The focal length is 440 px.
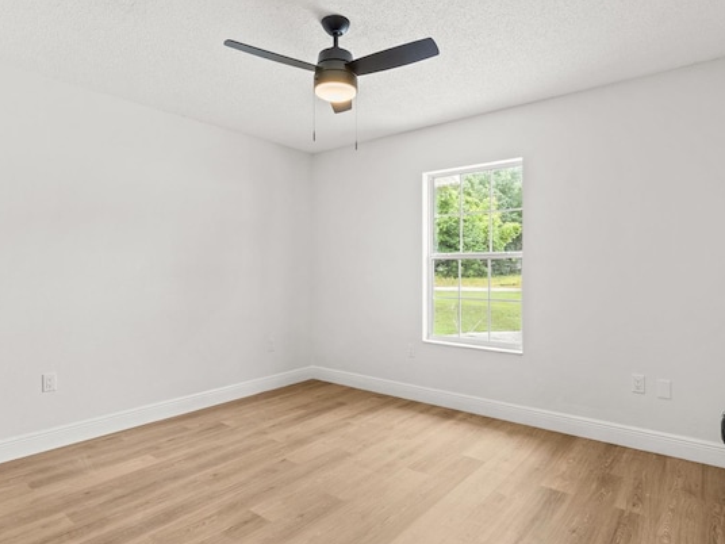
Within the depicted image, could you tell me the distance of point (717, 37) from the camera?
2.55 meters

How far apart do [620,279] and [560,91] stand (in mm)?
1471

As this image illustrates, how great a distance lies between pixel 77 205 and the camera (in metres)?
3.37

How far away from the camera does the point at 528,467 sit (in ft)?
9.18

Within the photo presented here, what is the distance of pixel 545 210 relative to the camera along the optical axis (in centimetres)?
350

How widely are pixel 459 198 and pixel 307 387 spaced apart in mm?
2534

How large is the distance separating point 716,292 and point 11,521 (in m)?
4.22

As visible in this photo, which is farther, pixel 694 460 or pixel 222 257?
pixel 222 257

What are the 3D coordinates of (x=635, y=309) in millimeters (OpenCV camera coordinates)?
(1915, 262, 3075)

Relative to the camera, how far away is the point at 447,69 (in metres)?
3.00

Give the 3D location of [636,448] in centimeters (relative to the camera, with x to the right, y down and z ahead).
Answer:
(191, 123, 304)

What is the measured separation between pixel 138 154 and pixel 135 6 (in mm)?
1572

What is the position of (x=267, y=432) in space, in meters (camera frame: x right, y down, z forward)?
(-0.74, 1.25, 3.49)

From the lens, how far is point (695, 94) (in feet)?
9.36

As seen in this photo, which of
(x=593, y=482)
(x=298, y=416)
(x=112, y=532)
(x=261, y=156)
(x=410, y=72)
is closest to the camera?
(x=112, y=532)

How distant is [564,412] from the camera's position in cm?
339

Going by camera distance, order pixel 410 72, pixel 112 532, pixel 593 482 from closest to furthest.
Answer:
pixel 112 532 < pixel 593 482 < pixel 410 72

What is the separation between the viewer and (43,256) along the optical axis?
3.20 m

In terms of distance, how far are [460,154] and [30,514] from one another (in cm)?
388

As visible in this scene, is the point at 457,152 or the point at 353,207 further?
the point at 353,207

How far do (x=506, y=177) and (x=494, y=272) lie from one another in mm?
833

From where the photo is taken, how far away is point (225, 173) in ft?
14.3

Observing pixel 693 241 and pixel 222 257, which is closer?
pixel 693 241
